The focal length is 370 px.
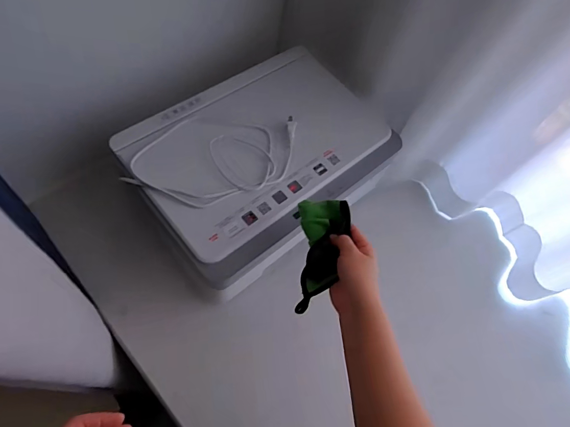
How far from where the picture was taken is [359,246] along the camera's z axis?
0.502m

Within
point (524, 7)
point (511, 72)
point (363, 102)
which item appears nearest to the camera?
point (524, 7)

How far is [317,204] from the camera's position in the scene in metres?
0.526

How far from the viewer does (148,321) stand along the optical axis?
0.665m

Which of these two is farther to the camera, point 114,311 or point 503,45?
point 114,311

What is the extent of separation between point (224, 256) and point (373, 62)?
47.7 cm

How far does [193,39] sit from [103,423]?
0.616 metres

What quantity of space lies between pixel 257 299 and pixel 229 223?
7.40 inches

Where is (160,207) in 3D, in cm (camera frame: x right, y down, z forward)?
(-19.3, -0.9, 58.3)

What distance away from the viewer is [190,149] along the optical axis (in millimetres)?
633

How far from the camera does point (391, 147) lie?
72.1cm

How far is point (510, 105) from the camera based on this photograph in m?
0.645

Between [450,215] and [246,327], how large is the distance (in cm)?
51.9

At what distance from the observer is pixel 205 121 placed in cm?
66.0

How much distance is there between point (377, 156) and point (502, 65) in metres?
0.243

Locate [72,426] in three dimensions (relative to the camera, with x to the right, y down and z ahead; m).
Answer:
(-0.196, 0.196, 0.345)

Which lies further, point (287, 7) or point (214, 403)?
point (287, 7)

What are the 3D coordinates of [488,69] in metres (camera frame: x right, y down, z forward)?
(0.343, -0.243, 0.631)

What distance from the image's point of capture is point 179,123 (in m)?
0.653

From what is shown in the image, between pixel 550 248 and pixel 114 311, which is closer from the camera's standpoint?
pixel 114 311

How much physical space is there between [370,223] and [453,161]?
0.294m

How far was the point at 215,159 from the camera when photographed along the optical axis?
2.049 feet

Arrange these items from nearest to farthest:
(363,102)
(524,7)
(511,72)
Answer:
(524,7), (511,72), (363,102)
